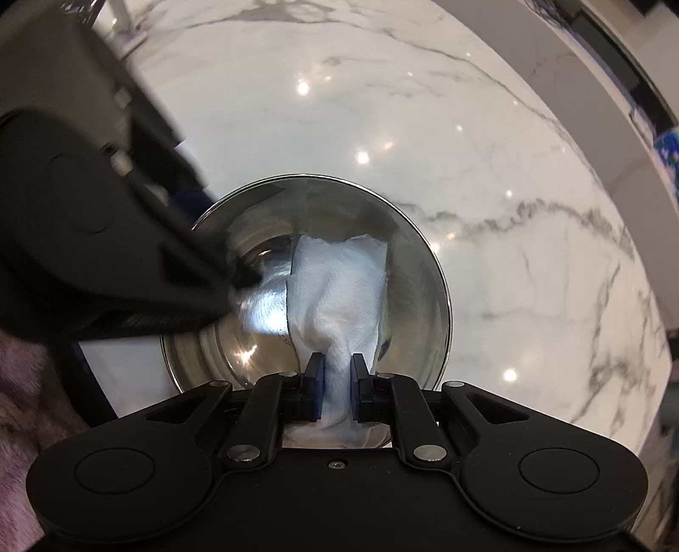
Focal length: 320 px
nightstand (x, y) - not in the image
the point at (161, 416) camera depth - 6.8 centimeters
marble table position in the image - (488, 170)
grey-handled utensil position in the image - not found
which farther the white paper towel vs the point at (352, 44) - the point at (352, 44)
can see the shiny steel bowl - Y
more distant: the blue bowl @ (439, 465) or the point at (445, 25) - no blue bowl in this image
